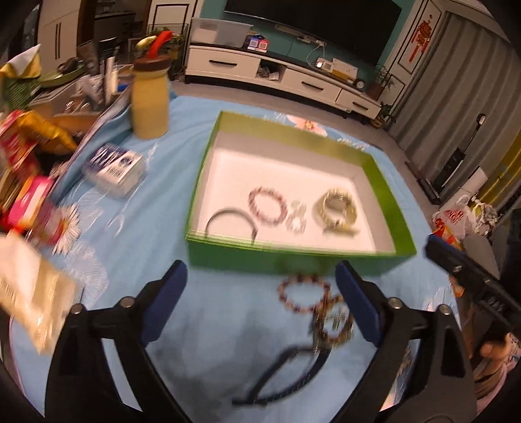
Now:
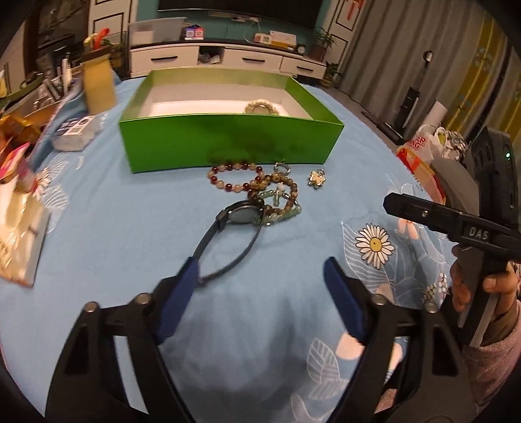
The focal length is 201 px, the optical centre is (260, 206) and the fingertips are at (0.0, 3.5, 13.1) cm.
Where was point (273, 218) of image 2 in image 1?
[328, 343]
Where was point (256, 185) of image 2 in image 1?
[323, 310]
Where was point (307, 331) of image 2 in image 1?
out of view
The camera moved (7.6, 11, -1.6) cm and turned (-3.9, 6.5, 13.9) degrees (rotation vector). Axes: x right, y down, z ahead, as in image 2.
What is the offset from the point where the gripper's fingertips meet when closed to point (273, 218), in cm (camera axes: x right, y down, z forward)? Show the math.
Same point in image 1: (328, 343)
Lens distortion: too large to triangulate
Depth ≈ 20.1 cm
Right of the camera = (x − centre x) × depth / focal length = (273 − 260) × 20.1 / 201 = 1.3 cm
Down from the camera = (y − centre y) × depth / focal length = (218 − 206) × 20.1 / 201 = 1.2 cm
Offset = (right, down, depth) − fingertips = (1.3, 1.2, 20.1) − (0.0, 3.5, 13.1) = (1.3, -2.3, 7.0) cm
Would closing now pinch that exact spot? no
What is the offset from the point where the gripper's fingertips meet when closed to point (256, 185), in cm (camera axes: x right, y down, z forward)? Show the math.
Same point in image 1: (323, 310)
Lens distortion: too large to triangulate
Depth ≈ 22.5 cm
Right of the camera = (x − centre x) × depth / focal length = (256 − 260) × 22.5 / 201 = -0.4 cm
Down from the camera = (y − centre y) × depth / focal length = (185 − 206) × 22.5 / 201 = -2.4 cm
Offset = (right, down, depth) − fingertips = (-0.4, -2.4, 22.5) − (0.0, 3.5, 13.1) = (-0.4, -5.9, 9.4) cm
Would closing now pinch that exact spot? no
